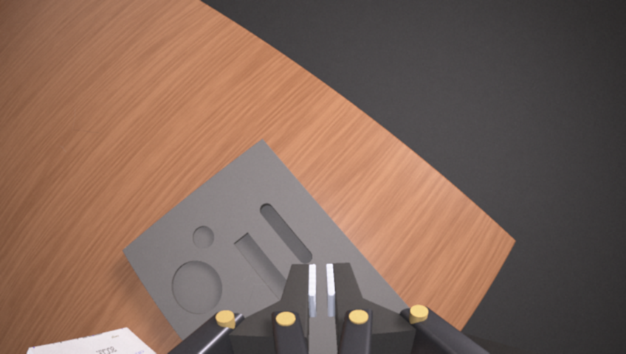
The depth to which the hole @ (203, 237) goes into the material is 0.3 centimetres.
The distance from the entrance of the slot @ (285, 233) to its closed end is 0.9 centimetres.
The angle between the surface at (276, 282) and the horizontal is 0 deg.
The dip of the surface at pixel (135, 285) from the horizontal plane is 0 deg.
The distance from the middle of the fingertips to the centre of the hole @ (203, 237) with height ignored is 8.8 centimetres.
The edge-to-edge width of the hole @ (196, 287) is 4.3 centimetres.
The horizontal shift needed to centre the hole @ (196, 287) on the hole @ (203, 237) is 4.0 centimetres.
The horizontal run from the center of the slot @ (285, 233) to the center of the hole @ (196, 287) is 8.3 centimetres.
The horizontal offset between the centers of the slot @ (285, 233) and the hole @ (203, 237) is 6.6 centimetres.
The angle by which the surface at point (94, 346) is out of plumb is 0 deg.
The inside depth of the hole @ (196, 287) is 0.4 centimetres.
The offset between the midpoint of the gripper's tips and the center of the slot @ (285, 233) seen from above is 3.7 centimetres.
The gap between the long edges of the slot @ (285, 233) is 1.1 centimetres.
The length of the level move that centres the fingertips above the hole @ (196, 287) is 8.9 centimetres.
